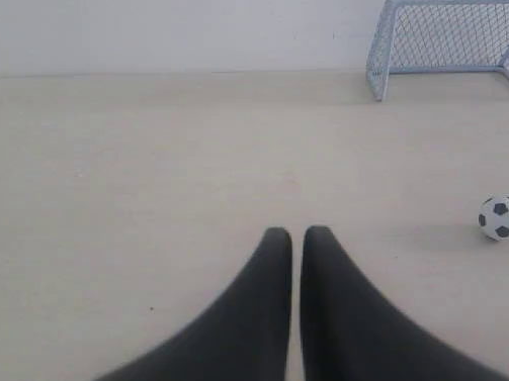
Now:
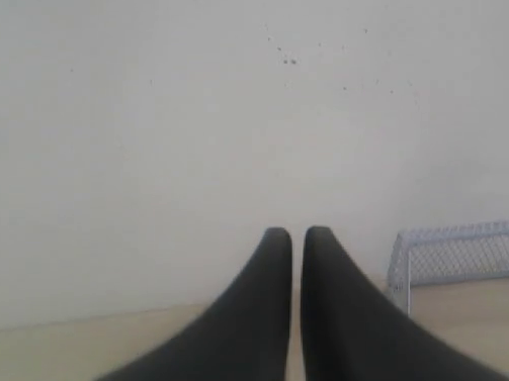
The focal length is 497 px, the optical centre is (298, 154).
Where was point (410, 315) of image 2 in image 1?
[387, 94]
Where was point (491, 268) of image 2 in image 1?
[473, 62]
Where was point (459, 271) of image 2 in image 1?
[441, 63]
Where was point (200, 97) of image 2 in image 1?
out of view
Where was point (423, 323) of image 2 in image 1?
[399, 100]
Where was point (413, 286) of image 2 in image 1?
[392, 74]
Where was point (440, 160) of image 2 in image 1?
out of view
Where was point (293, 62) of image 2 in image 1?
out of view
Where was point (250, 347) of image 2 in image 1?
on the gripper
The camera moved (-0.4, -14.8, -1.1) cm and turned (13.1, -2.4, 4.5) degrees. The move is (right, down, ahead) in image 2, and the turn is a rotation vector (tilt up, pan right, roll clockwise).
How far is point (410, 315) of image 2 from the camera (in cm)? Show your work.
Match in image 1: (387, 94)
Lens distortion: small
With the camera's turn undone = (387, 94) rotated by (-13.1, 2.4, -4.5) degrees = (408, 200)
Disparity in y = 200 - 315 = -115 px
Pixels from centre = 200 - 154 = 46 px
Depth = (focal length × move down - pixels from centre × move ahead) / disparity = (497 × (-14.8) - 46 × (-1.1)) / (-115) = (-7355.6 - (-50.6)) / (-115) = -7305 / (-115) = 63.5 cm
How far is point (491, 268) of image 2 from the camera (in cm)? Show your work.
Match in image 1: (473, 62)
Lens distortion: small
With the camera's turn undone = (473, 62) rotated by (-13.1, 2.4, -4.5) degrees = (490, 162)
Disparity in y = 162 - 268 = -106 px
Pixels from centre = 162 - 154 = 8 px
Depth = (focal length × move down - pixels from centre × move ahead) / disparity = (497 × (-14.8) - 8 × (-1.1)) / (-106) = (-7355.6 - (-8.8)) / (-106) = -7346.8 / (-106) = 69.3 cm
